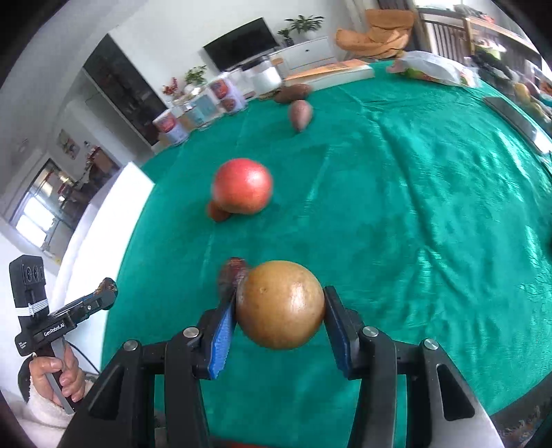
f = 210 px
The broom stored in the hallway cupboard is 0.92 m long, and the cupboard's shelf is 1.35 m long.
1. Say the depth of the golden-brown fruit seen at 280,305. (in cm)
Approximately 8.5 centimeters.
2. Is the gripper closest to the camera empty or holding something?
Holding something round
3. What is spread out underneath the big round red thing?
A green cloth
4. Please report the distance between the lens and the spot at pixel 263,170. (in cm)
About 22.1 centimeters from the camera.
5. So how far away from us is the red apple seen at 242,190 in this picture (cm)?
The depth is 20.4 centimeters.
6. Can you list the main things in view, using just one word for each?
Fruit, cloth, grippers, chair, plant, screen
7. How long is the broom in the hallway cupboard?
0.92 m
